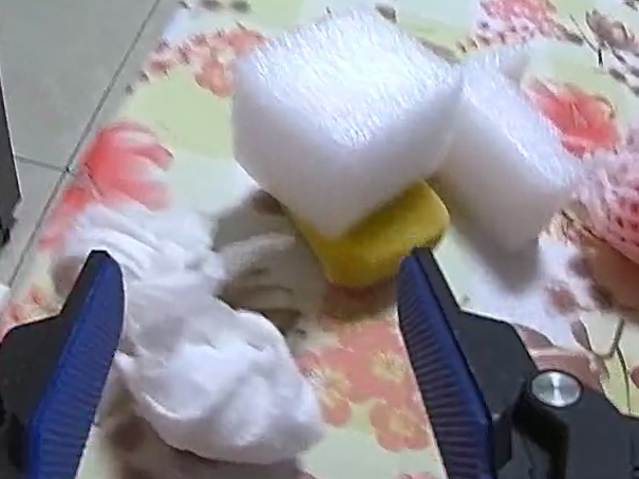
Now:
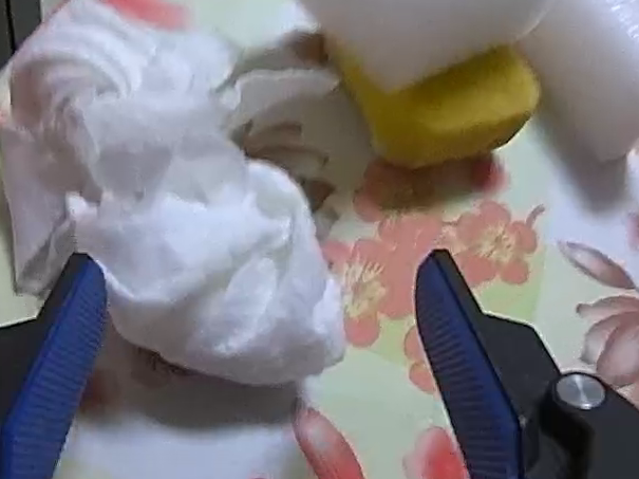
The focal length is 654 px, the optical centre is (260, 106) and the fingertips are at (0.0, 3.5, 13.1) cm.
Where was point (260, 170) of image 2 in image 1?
[245, 316]
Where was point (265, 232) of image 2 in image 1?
[256, 359]
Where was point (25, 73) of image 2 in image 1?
[63, 271]
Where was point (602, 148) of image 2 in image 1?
[511, 242]
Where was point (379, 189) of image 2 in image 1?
[335, 308]
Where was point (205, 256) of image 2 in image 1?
[219, 382]
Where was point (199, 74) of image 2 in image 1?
[191, 252]
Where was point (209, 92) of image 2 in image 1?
[200, 265]
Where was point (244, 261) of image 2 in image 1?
[244, 380]
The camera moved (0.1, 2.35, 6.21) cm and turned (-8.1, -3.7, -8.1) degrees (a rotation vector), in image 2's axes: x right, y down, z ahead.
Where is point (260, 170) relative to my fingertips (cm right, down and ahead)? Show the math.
Same point in image 1: (245, 316)
Lens distortion: too large to triangulate
Depth by eye ≈ 14.4 cm
Right of the camera = (x − centre x) × depth ÷ focal length = (260 − 260) × 14.4 ÷ 654 = 0.0 cm
Down from the camera = (y − centre y) × depth ÷ focal length = (170 − 106) × 14.4 ÷ 654 = 1.4 cm
From the fingertips = (right, down, depth) − fingertips = (0.0, 1.4, 14.4) − (0.0, 3.5, 13.1) = (0.0, -2.1, 1.3) cm
Between the fingers? no
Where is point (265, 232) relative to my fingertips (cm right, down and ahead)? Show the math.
Same point in image 1: (256, 359)
Lens distortion: too large to triangulate
Depth by eye ≈ 13.5 cm
Right of the camera = (x − centre x) × depth ÷ focal length = (265 − 260) × 13.5 ÷ 654 = 0.1 cm
Down from the camera = (y − centre y) × depth ÷ focal length = (232 − 106) × 13.5 ÷ 654 = 2.6 cm
From the fingertips = (right, down, depth) − fingertips = (0.1, 2.6, 13.5) − (0.0, 3.5, 13.1) = (0.1, -0.9, 0.4) cm
Between the fingers? maybe
